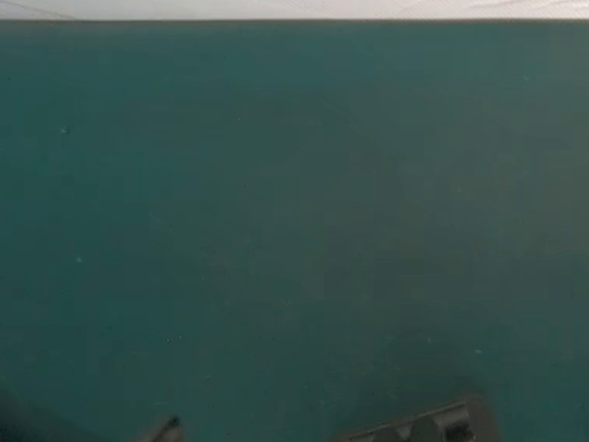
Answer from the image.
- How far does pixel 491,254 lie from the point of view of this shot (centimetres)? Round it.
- 24 cm.
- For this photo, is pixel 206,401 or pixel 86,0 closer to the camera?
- Pixel 206,401.
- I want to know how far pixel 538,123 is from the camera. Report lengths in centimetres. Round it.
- 26 cm.
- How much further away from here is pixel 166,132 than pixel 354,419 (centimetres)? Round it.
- 8 cm.
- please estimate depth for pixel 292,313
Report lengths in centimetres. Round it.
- 26 cm.
